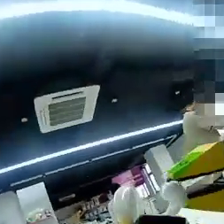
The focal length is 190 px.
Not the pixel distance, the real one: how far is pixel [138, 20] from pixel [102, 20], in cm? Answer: 45.3 cm
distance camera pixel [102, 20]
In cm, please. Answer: 191.3 cm
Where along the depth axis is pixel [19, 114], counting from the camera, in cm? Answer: 254.7 cm
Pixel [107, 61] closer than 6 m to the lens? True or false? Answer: true
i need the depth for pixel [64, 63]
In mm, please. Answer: 2202 mm
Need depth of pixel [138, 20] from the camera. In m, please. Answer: 2.062 m
